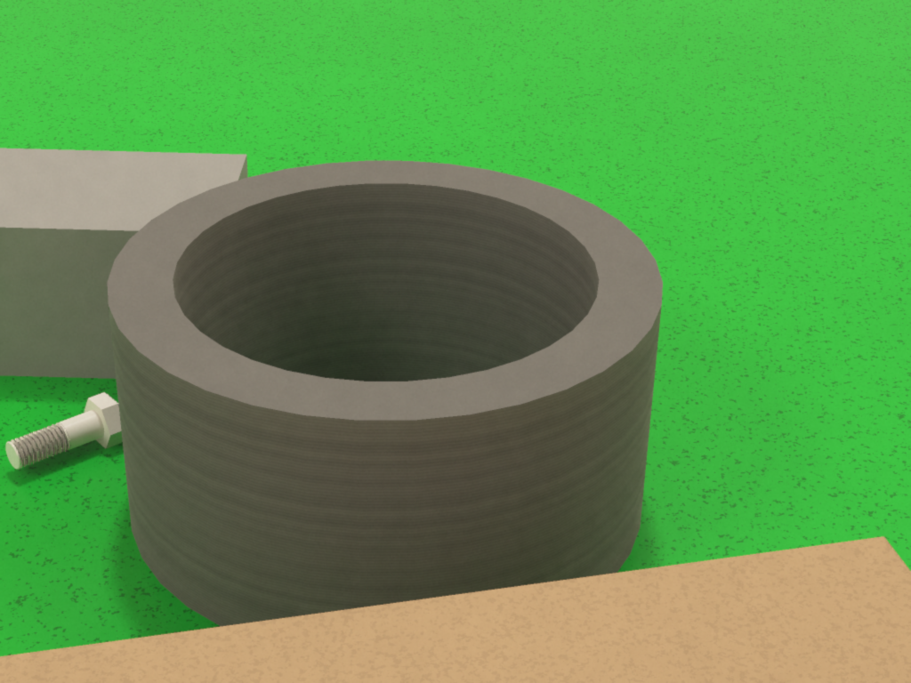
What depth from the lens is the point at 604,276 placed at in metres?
0.283

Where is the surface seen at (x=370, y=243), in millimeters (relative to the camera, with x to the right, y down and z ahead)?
(-17, -20, 322)

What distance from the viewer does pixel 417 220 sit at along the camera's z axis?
320 millimetres

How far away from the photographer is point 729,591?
22.5 centimetres

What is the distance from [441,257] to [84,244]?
7.4 cm

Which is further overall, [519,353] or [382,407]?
[519,353]

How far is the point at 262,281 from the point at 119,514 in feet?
0.177

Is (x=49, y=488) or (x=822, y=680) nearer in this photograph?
(x=822, y=680)

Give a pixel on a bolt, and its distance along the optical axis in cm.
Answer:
(69, 433), 31.0 cm

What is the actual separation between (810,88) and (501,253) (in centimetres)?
22.0

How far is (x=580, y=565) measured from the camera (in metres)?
0.272

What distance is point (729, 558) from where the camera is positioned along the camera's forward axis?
9.11 inches

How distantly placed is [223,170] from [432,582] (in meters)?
0.130

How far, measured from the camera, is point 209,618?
0.272 metres

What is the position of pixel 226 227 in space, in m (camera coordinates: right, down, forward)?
(-0.044, -0.022, 0.302)

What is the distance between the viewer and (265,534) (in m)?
0.256

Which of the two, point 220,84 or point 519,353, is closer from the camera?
point 519,353

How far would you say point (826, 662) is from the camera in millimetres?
212
